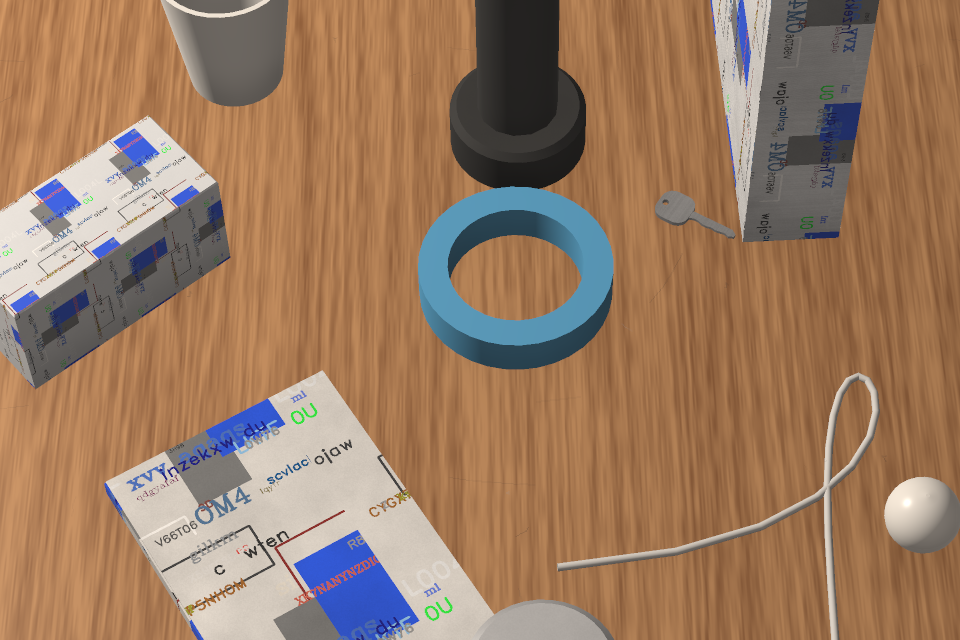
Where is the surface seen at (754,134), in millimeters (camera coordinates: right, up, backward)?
(149, 100, -1363)

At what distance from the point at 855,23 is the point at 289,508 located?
1.273ft

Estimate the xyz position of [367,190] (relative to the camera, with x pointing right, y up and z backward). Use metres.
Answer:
(-0.065, 0.075, -1.465)

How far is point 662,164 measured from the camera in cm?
147.3

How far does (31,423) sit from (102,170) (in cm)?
14.4

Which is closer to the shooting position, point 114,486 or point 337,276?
point 114,486

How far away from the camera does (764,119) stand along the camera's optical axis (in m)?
1.348

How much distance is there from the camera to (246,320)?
1.414 metres

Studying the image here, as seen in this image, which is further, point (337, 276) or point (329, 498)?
point (337, 276)

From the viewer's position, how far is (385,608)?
4.256ft

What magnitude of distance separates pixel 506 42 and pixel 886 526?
33.2cm

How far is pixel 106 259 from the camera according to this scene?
4.446 ft

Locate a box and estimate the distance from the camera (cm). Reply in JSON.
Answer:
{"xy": [104, 248], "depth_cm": 135.6}

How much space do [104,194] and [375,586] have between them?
266 millimetres

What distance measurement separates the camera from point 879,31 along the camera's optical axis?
5.014 ft

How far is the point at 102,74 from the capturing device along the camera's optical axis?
1.518 meters

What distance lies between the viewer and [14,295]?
1.339m
